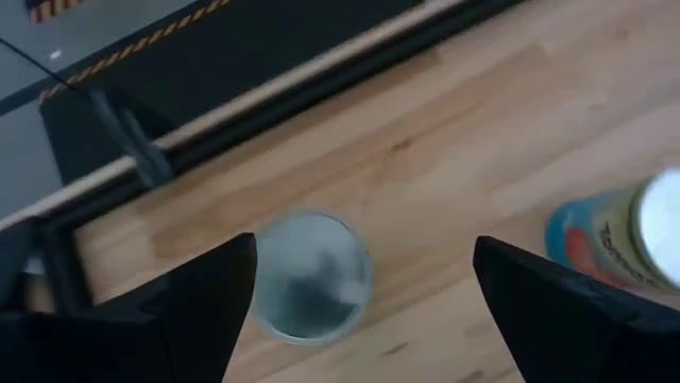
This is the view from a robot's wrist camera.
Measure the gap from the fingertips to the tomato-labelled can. The fingertips are 0.152 m from the tomato-labelled can.
